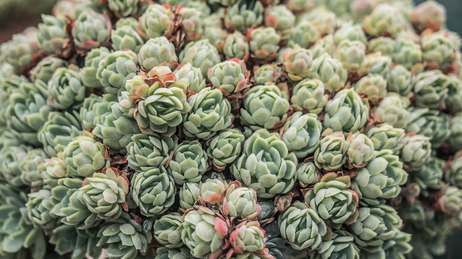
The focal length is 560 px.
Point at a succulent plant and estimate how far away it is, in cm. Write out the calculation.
Pixel: (265, 165)
Endpoints: (252, 134), (278, 193)
Size in pixels = √((278 − 252)² + (193 − 134)²) = 64 px
Physical size ≈ 3.9 cm
Distance from the camera = focal length × physical size ÷ size in pixels = 560 × 3.9 ÷ 64 = 34.1 cm
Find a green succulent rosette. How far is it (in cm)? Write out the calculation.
Pixel: (155, 101)
Endpoints: (128, 80), (181, 121)
Size in pixels = √((181 − 128)² + (121 − 80)²) = 67 px
Physical size ≈ 3.9 cm
Distance from the camera = focal length × physical size ÷ size in pixels = 560 × 3.9 ÷ 67 = 32.6 cm
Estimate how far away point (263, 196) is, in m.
0.34
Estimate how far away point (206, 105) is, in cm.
33.9
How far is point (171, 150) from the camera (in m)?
0.35
